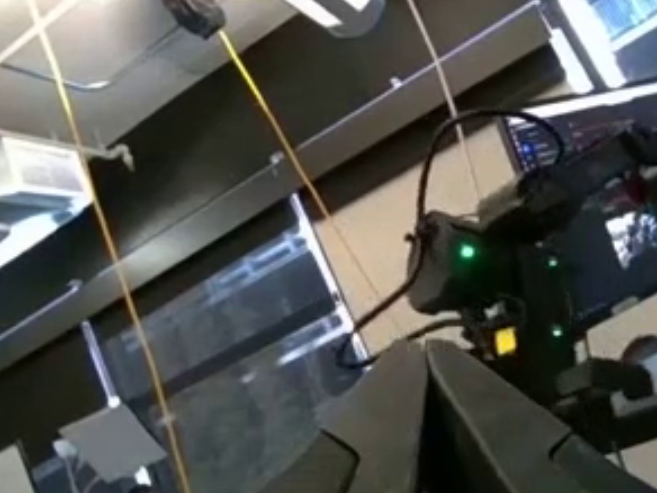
What is the direct line distance between the point at <16, 386> and the point at <201, 205> (m)? Leave out the unit.
=> 1.50
Which of the point at <201, 205> and the point at <579, 169> is at the front, depth-wise?
=> point at <579, 169>
In this image, is the point at <91, 253> over 2 m away from the camera? (Y/N)
=> Y
